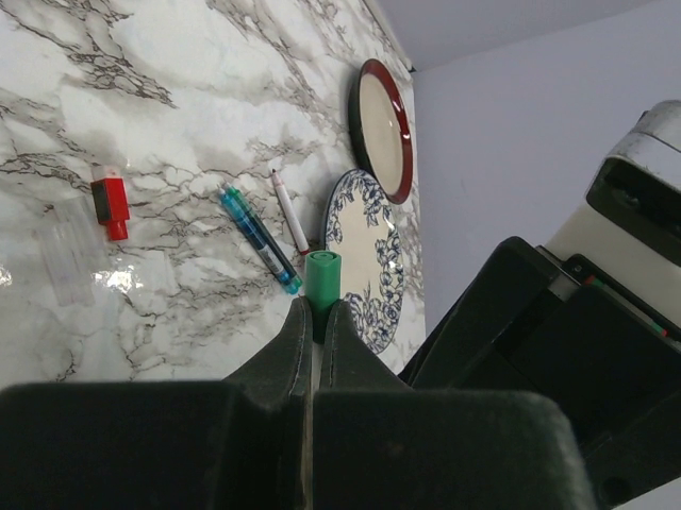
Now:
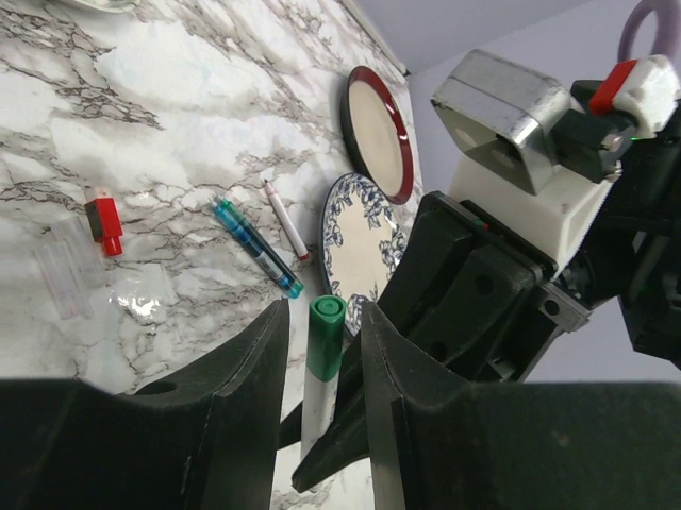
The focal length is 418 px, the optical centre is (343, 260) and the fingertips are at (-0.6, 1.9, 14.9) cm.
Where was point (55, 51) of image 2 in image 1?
[70, 12]
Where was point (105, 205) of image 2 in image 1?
[114, 186]
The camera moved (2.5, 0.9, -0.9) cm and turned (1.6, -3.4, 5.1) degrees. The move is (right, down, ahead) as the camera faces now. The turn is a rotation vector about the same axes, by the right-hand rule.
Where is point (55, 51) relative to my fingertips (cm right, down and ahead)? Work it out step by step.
In image 1: (70, 12)
Lens distortion: small
Corrected for the turn = (70, 12) rotated by (-1.6, 3.4, -5.1) degrees = (89, 59)
Parallax in x = 89 − 55 = 34 px
Pixels from centre = 89 − 343 = -254 px
Depth = (focal length × move right − pixels from centre × move ahead) / parallax = (418 × 2.5 − (-254) × (-0.9)) / 34 = (1045 − 228.6) / 34 = 816.4 / 34 = 24.0 cm
Right of the camera ≈ -16.8 cm
Down from the camera ≈ -12.2 cm
From the fingertips = (right, down, depth) − fingertips = (-16.8, -12.2, 24.0) − (-0.6, 1.9, 14.9) = (-16.2, -14.1, 9.1) cm
If I closed now, would that point be between the fingertips? no
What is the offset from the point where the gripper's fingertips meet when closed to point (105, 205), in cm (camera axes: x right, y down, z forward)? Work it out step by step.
In image 1: (114, 186)
Lens distortion: small
Corrected for the turn = (114, 186) rotated by (-1.6, 3.4, -5.1) degrees = (141, 219)
Parallax in x = 141 − 105 = 36 px
Pixels from centre = 141 − 343 = -202 px
Depth = (focal length × move right − pixels from centre × move ahead) / parallax = (418 × 2.5 − (-202) × (-0.9)) / 36 = (1045 − 181.8) / 36 = 863.2 / 36 = 24.0 cm
Right of the camera ≈ -13.8 cm
Down from the camera ≈ -3.1 cm
From the fingertips = (right, down, depth) − fingertips = (-13.8, -3.1, 24.0) − (-0.6, 1.9, 14.9) = (-13.2, -5.0, 9.1) cm
If I closed now, would that point be between the fingertips? no
